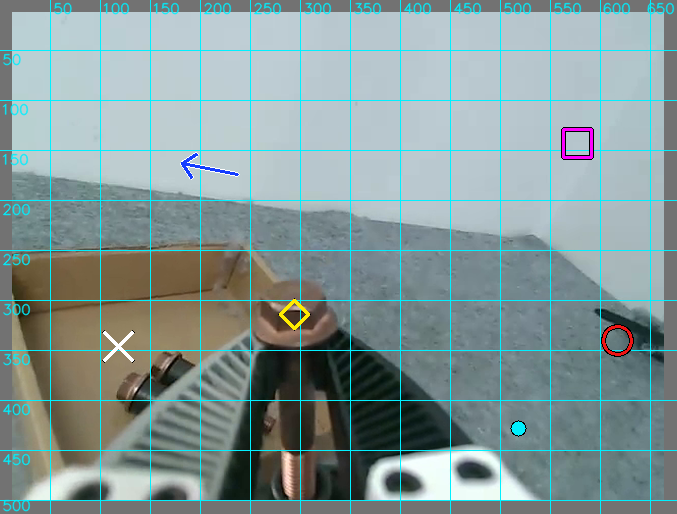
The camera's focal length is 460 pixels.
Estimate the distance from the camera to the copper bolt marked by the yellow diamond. About 11.4 centimetres.
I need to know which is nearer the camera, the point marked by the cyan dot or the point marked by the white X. The point marked by the white X sits closer.
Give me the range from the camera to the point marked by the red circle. 55.1 centimetres from the camera.
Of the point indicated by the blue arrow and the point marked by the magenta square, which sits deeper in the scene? Probably the point marked by the magenta square.
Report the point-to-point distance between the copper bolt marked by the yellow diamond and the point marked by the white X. I'd say 23.0 centimetres.
